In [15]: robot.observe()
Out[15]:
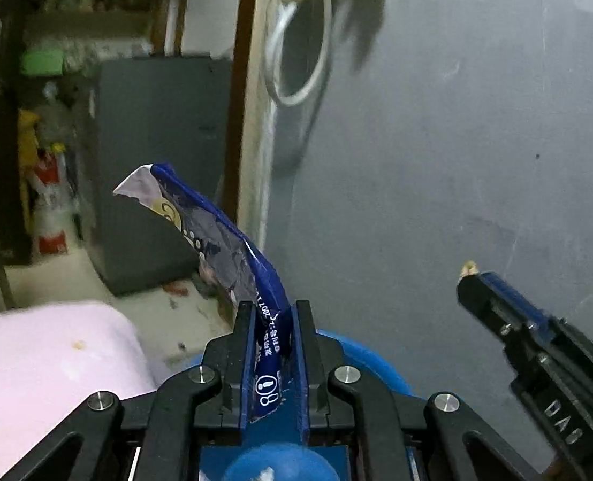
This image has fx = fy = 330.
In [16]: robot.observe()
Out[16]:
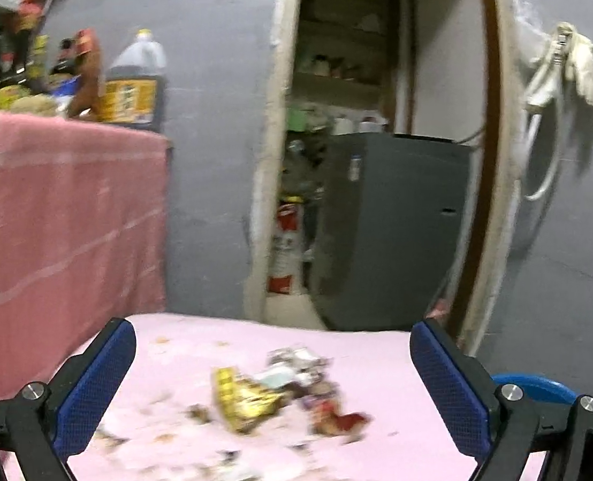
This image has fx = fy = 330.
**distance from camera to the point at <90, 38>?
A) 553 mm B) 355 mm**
A

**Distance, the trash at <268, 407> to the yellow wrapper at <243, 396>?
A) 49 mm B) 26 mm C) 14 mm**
B

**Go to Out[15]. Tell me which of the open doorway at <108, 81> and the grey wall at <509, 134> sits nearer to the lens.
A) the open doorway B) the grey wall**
B

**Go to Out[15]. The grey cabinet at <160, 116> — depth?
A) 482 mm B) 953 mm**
B

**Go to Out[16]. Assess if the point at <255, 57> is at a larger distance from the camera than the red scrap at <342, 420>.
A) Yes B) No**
A

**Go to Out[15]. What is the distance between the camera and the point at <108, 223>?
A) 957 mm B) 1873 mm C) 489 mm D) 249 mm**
A

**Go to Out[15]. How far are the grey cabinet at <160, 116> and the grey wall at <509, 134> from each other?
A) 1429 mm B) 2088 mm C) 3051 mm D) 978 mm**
D

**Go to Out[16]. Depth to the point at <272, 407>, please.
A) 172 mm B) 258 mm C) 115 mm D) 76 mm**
B

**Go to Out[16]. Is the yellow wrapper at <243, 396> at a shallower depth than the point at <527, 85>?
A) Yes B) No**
A

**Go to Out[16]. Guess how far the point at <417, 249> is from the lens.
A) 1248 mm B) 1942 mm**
A

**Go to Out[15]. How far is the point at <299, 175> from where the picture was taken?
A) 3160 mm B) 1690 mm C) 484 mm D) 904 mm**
D

